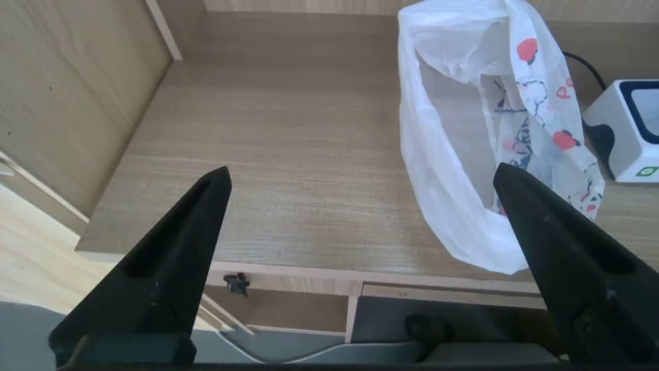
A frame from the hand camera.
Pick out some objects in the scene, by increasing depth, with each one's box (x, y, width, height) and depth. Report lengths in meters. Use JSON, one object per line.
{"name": "white electronic device", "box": [583, 79, 76, 103], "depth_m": 0.382}
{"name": "white plastic bag", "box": [398, 0, 206, 274], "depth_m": 0.483}

